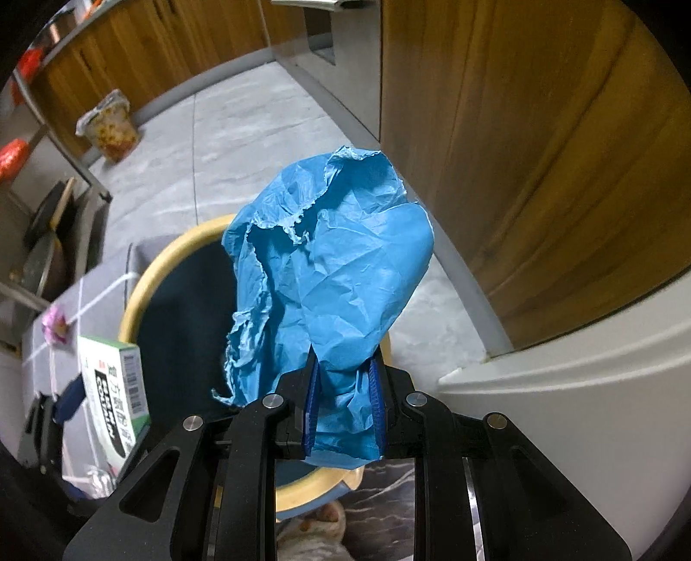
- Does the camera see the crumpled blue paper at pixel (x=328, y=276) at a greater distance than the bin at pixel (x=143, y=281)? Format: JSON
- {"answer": false}
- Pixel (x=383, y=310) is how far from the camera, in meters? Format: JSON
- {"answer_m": 0.104}
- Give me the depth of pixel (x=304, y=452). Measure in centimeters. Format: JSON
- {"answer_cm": 6.4}
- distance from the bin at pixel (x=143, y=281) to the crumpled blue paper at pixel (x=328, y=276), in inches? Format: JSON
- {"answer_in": 8.8}
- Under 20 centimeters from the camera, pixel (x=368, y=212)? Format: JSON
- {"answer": true}
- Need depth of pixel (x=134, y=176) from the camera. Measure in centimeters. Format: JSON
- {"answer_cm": 70.5}
